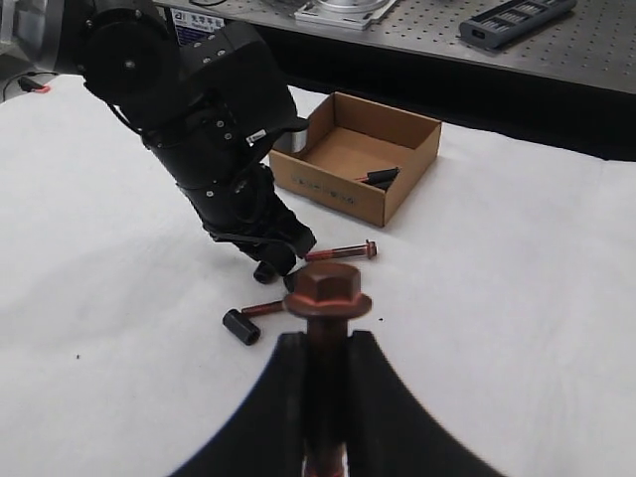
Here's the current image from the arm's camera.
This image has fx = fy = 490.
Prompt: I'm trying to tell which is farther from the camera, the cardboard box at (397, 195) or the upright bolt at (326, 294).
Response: the cardboard box

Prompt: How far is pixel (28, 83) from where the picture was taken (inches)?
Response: 30.9 in

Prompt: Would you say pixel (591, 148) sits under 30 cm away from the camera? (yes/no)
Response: no

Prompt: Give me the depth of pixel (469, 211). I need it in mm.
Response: 541 mm

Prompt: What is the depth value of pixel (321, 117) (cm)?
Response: 62.8 cm

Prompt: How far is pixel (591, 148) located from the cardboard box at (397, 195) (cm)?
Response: 28.6 cm

